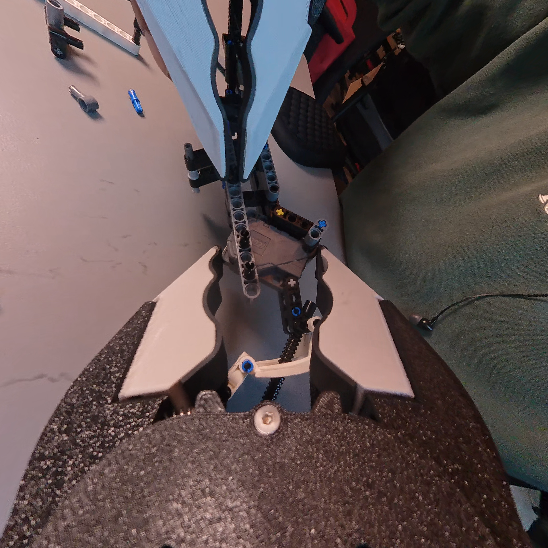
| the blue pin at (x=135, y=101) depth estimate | 0.173 m |
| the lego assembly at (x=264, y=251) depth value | 0.131 m |
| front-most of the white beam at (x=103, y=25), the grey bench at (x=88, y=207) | The grey bench |
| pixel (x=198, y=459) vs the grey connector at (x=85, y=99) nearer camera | Pixel (x=198, y=459) |
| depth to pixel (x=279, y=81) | 0.097 m |
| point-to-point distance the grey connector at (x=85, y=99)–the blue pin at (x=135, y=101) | 0.036 m |
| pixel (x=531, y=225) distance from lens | 0.182 m |
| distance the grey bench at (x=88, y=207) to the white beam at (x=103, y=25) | 0.156 m |
